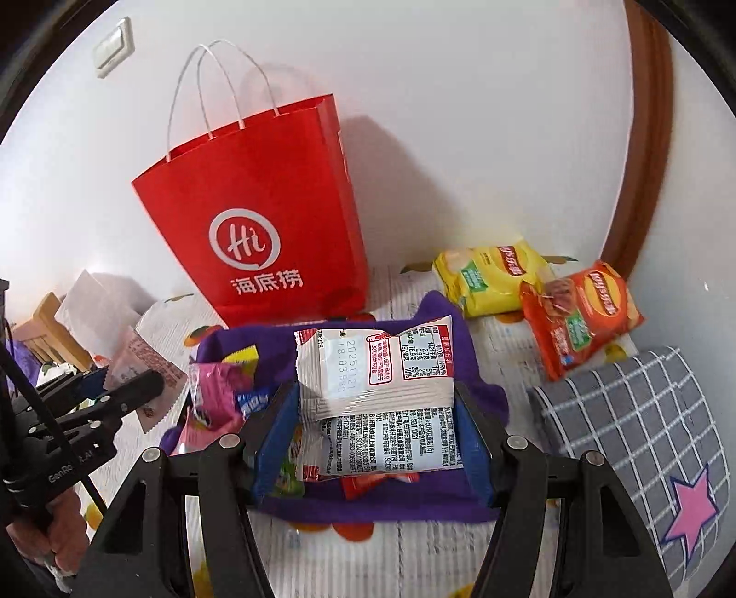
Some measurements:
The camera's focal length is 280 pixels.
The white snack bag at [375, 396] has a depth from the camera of 0.104 m.
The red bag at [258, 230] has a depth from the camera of 0.268 m.
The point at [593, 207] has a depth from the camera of 0.360 m.
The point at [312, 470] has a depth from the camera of 0.098 m.
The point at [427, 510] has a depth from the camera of 0.180 m.
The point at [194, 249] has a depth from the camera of 0.281 m.
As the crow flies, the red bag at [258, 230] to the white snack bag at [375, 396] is 0.235 m.
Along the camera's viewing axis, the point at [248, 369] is 0.298 m out.
